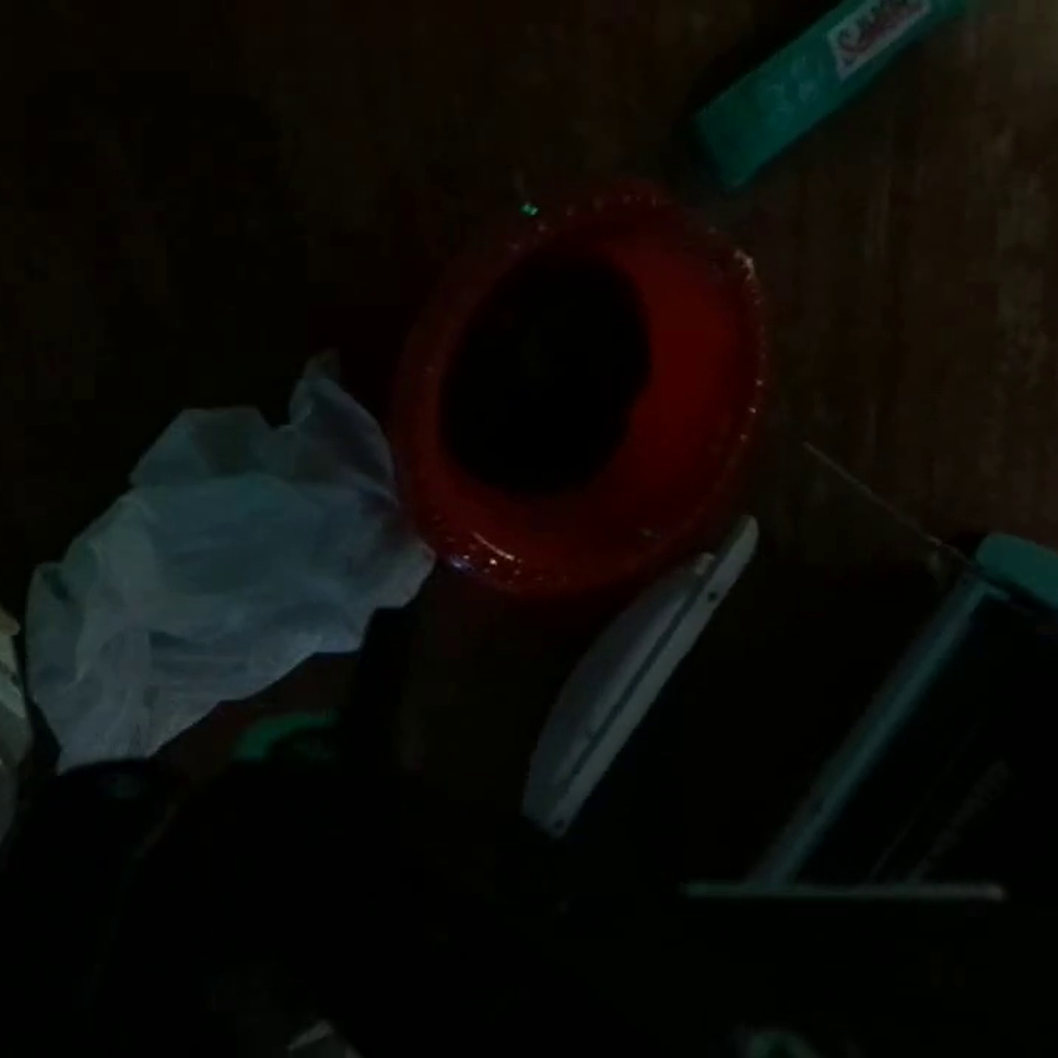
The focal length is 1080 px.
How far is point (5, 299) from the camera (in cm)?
31.2
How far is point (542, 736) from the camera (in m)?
0.47
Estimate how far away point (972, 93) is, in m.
0.45
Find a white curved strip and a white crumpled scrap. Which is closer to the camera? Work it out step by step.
White curved strip: pixel (641, 676), depth ~ 44.7 cm
White crumpled scrap: pixel (231, 573), depth ~ 37.1 cm
Comparison: 37.1 < 44.7
Answer: white crumpled scrap
